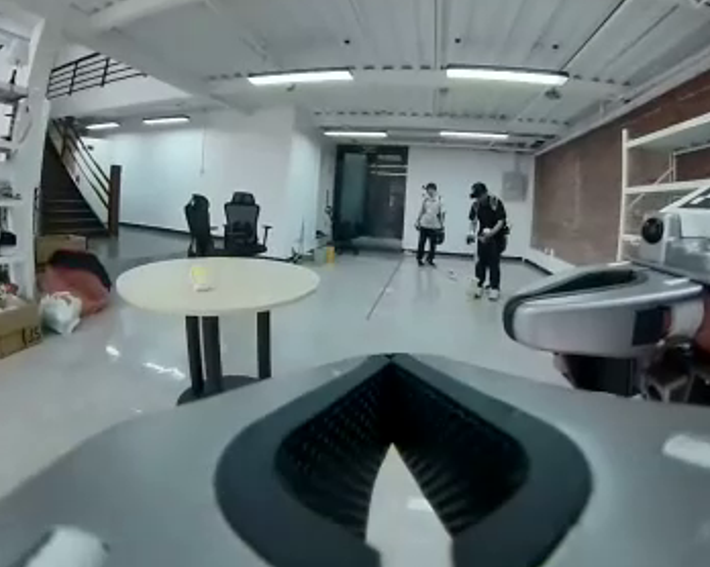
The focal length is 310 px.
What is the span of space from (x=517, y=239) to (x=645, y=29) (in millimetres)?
3959

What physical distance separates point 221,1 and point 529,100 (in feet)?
13.359

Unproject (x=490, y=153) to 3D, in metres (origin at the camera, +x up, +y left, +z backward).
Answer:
(2.197, -2.378, -4.719)

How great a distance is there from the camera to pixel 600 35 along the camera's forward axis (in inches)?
64.46

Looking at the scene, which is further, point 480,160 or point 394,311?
point 480,160

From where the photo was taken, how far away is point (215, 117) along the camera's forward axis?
180.64 inches

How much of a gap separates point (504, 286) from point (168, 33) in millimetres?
5313

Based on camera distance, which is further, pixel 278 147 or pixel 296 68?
pixel 278 147

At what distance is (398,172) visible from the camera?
4.999m

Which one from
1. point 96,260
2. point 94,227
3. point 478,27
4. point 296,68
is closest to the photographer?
point 478,27

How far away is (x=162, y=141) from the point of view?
485.9 cm

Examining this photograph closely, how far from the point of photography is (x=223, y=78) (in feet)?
11.772

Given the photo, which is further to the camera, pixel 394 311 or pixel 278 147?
pixel 278 147

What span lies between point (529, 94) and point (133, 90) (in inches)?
250.94

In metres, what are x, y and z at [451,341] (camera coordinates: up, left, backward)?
(-0.527, -0.833, -2.659)

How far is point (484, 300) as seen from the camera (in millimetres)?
3692

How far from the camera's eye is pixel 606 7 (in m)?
1.297

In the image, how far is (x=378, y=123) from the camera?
15.367 ft

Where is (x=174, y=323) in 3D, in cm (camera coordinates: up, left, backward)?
(-40.0, 158.4, -259.9)

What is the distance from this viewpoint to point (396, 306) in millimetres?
3444

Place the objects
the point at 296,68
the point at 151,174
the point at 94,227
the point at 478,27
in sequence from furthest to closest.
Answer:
1. the point at 151,174
2. the point at 94,227
3. the point at 296,68
4. the point at 478,27

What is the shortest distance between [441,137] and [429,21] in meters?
2.880

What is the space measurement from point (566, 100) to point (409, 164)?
9.029 feet
